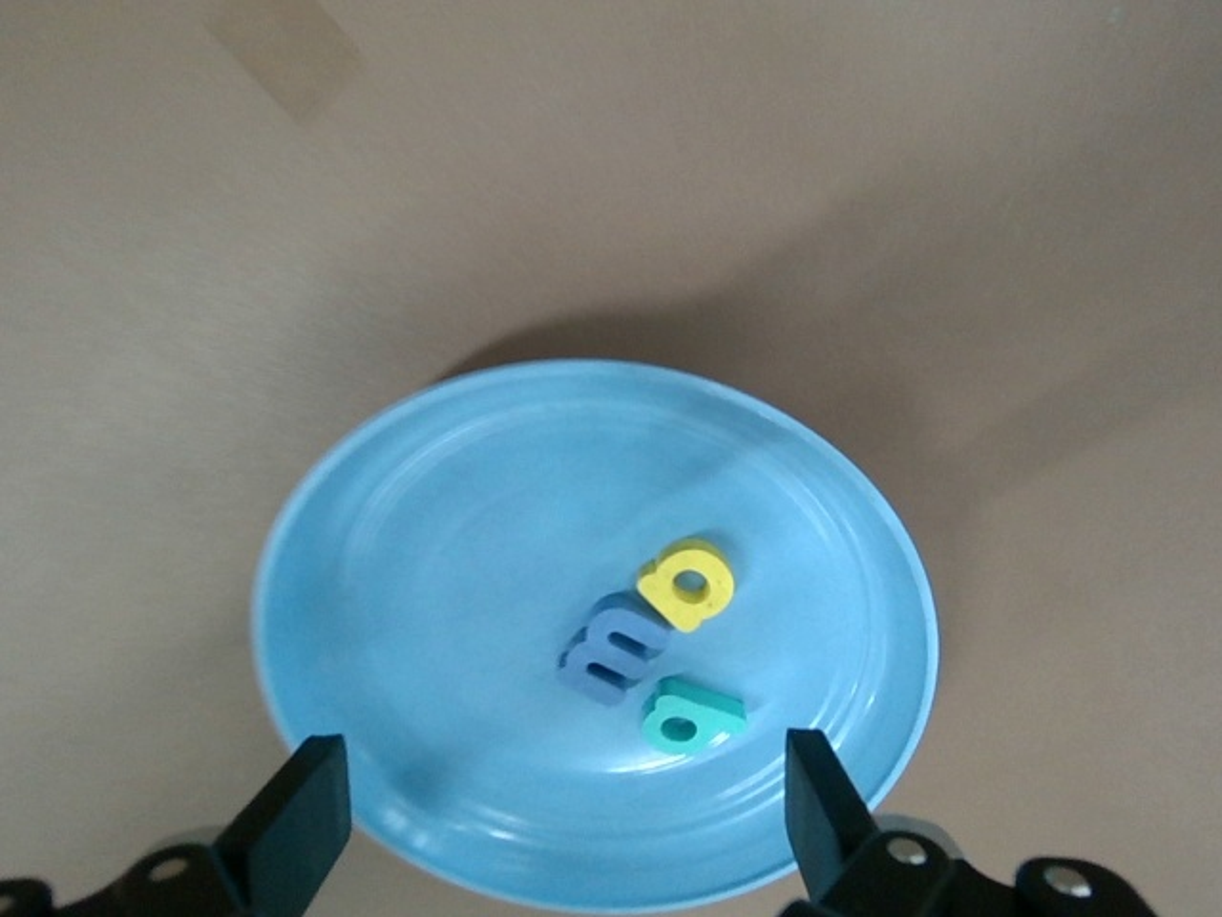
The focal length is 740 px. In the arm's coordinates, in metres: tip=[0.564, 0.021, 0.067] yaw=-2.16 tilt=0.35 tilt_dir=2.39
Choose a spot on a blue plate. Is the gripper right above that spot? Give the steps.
Blue plate: pixel (421, 554)
Where the gripper would land: (595, 579)
Offset right in the image ≈ -0.052 m
Offset up in the image ≈ 0.008 m
Image right, in the arm's axes = (cos(yaw), sin(yaw)) = (cos(-2.16), sin(-2.16)) = (-0.556, -0.831)
Image up, in the arm's axes = (-sin(yaw), cos(yaw)) = (0.831, -0.556)
Move = offset right · image right + offset up · image up = -0.052 · (-0.556, -0.831) + 0.008 · (0.831, -0.556) = (0.036, 0.039) m
Goal = tip + move = (0.564, 0.021) + (0.036, 0.039) = (0.600, 0.060) m
Distance to move = √(0.036² + 0.039²) = 0.053 m
Lined up (within 0.02 m)? 0.053 ≥ 0.02, so no
